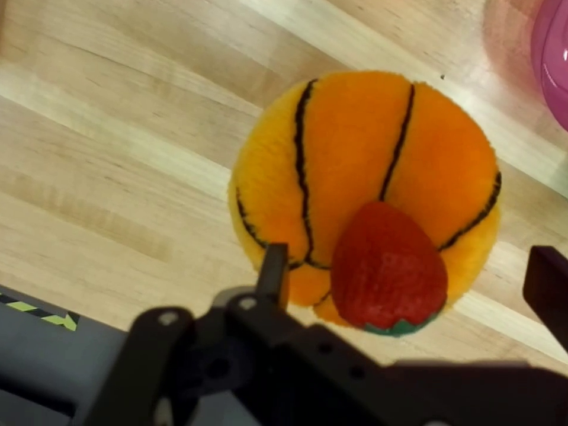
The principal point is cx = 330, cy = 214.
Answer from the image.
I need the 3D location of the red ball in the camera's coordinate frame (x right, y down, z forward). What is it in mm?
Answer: (20, 19, 148)
